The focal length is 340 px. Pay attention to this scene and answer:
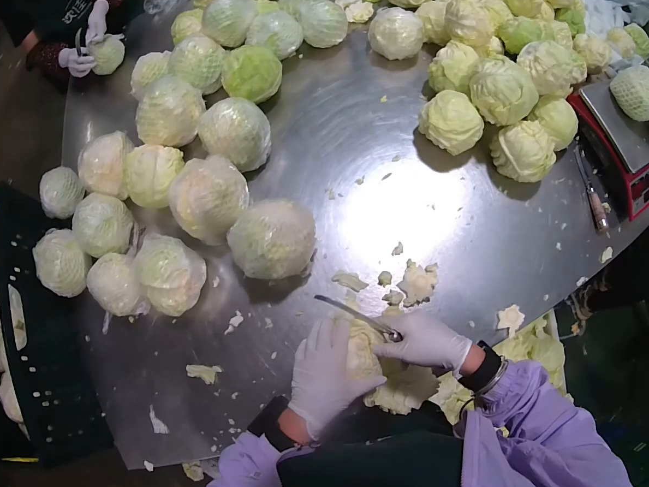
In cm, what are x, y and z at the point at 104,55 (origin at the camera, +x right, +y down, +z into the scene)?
(-63.6, -51.8, 69.0)

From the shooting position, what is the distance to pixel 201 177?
498 mm

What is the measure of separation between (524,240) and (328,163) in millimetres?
410

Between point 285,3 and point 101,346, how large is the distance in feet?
2.926

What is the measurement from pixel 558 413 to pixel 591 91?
651mm

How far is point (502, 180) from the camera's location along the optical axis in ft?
1.908

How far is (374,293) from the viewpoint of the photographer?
56.5cm

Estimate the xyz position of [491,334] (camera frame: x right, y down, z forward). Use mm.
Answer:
(290, 165, 523)

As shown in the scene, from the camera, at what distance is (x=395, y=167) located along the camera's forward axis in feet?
2.021

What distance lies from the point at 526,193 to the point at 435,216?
20.4 cm

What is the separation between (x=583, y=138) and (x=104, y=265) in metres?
1.045

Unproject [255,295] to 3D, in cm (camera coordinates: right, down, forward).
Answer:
(-12.3, 9.3, 58.4)

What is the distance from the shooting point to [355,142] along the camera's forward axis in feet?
2.083

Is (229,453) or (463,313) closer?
(229,453)

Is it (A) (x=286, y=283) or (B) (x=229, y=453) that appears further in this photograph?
(A) (x=286, y=283)

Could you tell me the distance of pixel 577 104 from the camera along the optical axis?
53.2 cm

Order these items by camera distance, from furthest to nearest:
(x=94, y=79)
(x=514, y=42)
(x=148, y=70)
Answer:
(x=94, y=79) > (x=148, y=70) > (x=514, y=42)

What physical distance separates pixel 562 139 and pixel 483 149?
0.171 m

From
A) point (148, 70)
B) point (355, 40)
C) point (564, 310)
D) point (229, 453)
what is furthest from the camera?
point (564, 310)

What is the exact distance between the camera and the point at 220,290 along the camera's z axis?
0.641 meters

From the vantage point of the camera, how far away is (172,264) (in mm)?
499

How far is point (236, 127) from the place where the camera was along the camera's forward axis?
0.543m

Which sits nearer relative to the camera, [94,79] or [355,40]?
[355,40]
